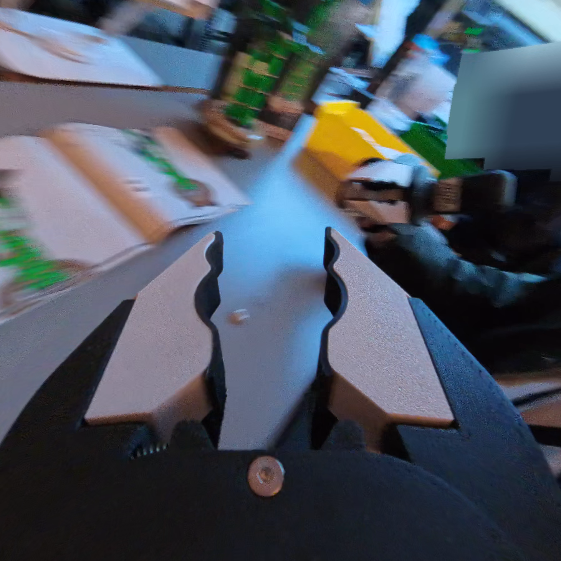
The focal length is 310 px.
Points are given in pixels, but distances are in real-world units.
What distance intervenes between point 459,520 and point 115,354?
7.4 cm

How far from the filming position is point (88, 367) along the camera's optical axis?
0.242 ft

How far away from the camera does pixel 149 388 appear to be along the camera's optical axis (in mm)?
69

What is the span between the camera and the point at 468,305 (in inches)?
18.31

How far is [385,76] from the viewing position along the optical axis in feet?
3.932

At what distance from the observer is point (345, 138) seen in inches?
24.77

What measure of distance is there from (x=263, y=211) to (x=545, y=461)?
1.424 ft

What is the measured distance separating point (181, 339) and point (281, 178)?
1.684 feet

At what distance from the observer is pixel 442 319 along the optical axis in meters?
0.481

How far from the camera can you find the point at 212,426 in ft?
0.818

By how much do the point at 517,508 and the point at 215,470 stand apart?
0.049m

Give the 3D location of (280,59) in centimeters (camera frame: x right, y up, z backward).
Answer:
(0.0, 30.6, -40.5)

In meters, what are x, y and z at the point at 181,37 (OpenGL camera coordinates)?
(-0.753, 1.853, -2.215)

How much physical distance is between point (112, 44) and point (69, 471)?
694mm

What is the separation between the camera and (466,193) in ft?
1.159

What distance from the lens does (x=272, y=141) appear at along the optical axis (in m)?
0.624

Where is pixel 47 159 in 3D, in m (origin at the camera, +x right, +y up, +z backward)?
(-0.243, 0.127, -0.308)
